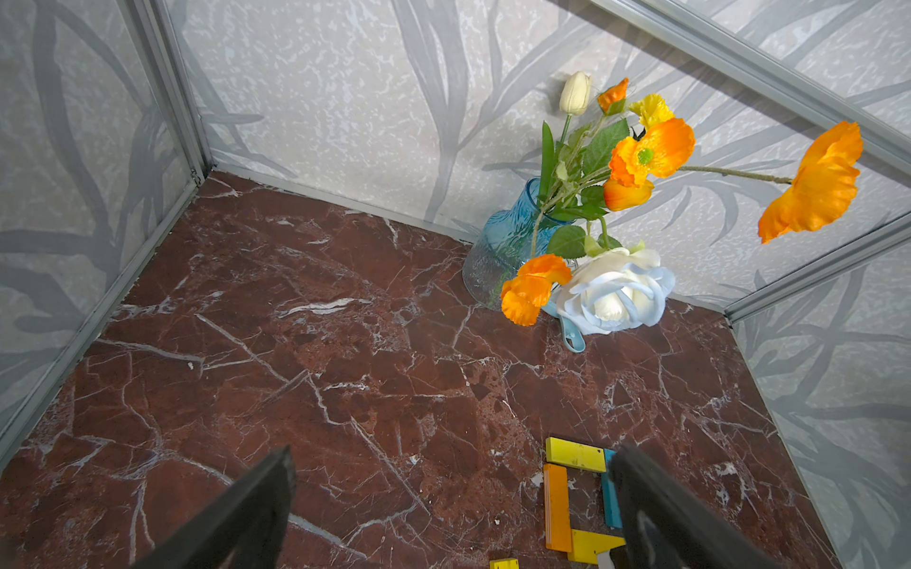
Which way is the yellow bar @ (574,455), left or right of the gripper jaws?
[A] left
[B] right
[B] right
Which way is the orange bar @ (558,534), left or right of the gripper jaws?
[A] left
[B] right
[B] right
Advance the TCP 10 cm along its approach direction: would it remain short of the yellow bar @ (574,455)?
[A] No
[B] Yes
[B] Yes
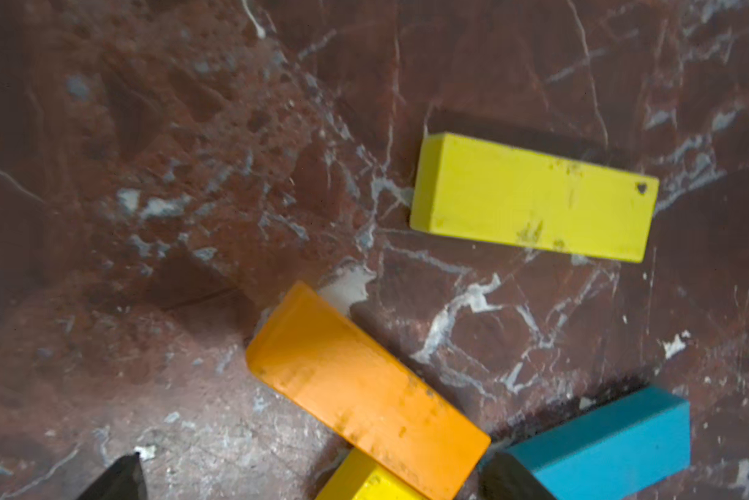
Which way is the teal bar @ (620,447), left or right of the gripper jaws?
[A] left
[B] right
[B] right
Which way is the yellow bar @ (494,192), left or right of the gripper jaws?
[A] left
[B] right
[B] right
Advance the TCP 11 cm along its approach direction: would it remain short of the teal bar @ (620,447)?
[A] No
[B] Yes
[A] No
